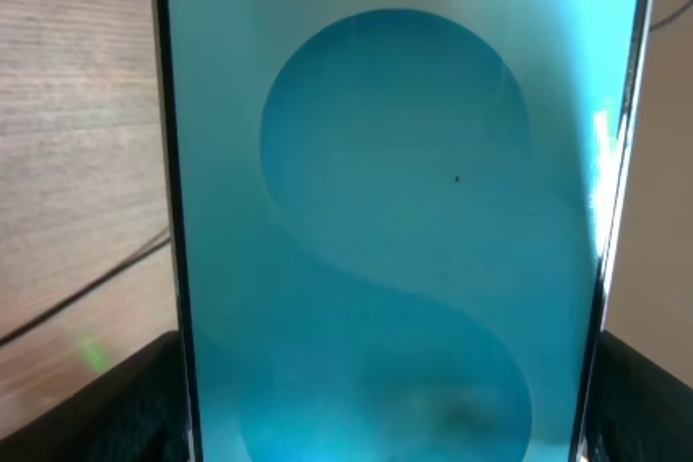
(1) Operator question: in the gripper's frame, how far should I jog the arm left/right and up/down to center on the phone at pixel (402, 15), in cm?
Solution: 0.3 centimetres to the right, 5.9 centimetres up.
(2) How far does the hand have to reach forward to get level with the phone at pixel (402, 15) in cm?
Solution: 0.7 centimetres.
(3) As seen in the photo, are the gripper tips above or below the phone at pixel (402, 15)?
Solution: Below.
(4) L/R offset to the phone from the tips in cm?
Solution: 0.3 centimetres to the right.
